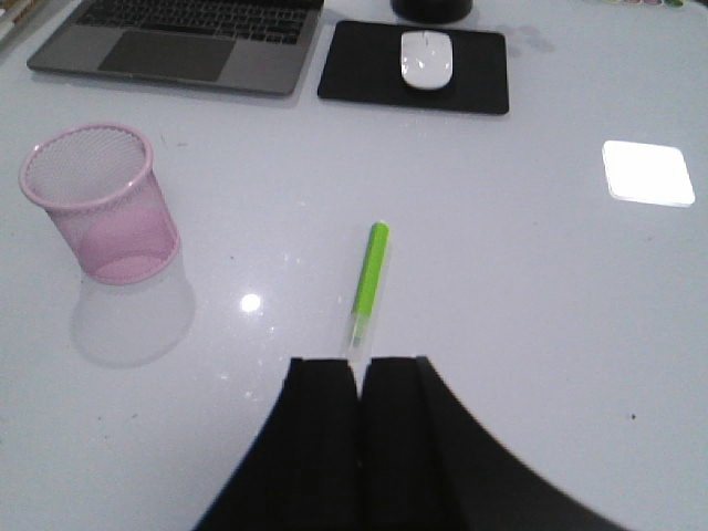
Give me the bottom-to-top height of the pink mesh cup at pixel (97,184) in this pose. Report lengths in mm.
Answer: Around 100 mm
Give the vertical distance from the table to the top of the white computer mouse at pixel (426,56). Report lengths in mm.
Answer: Around 24 mm
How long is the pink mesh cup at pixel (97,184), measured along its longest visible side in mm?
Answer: Around 122 mm
